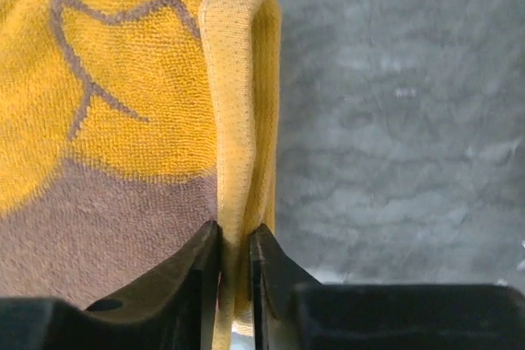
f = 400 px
### What is the forward (approach-axis) distance from the jaw tips to the yellow towel at [65, 96]?
0.030 metres.

### Figure out whether the yellow towel at [65, 96] lies left or right of the hand.
Left.

